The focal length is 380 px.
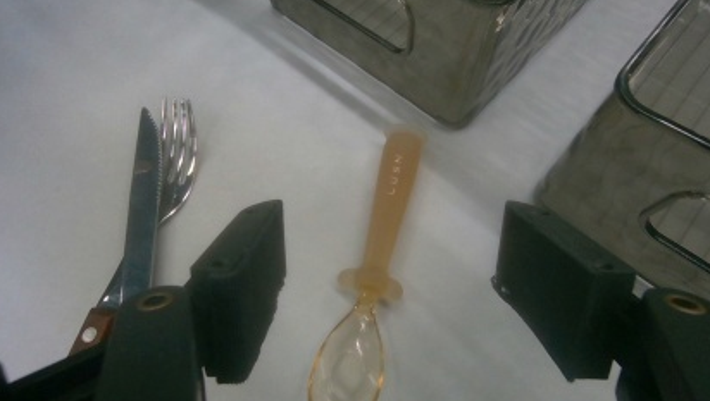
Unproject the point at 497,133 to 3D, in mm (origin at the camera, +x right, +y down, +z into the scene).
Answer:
(73, -34, 191)

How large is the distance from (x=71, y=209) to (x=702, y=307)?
0.239 meters

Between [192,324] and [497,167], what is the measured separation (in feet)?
0.526

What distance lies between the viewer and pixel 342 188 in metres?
0.184

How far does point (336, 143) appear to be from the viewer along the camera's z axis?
0.639 feet

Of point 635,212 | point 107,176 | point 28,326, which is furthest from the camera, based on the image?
point 107,176

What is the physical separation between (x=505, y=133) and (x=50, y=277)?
23.1 cm

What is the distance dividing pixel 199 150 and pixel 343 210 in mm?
86

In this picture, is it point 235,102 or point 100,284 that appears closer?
point 100,284

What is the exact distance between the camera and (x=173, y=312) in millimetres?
62

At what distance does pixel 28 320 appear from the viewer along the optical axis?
168 millimetres

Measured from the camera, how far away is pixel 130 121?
210 millimetres

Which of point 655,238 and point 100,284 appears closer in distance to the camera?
point 655,238

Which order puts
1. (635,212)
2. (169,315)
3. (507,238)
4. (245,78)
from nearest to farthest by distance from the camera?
(169,315), (507,238), (635,212), (245,78)

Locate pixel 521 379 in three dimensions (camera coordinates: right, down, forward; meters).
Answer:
(0.065, 0.070, 0.146)

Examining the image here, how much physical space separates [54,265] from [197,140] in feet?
0.293

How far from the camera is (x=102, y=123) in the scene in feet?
0.689

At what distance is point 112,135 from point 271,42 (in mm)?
104

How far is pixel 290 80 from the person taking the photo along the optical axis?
0.702 feet

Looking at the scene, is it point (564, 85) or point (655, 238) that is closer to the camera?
point (655, 238)

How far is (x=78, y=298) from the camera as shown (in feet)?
0.559

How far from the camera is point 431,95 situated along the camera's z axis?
0.180m

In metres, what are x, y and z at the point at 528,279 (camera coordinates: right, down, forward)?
(0.040, 0.018, 0.086)
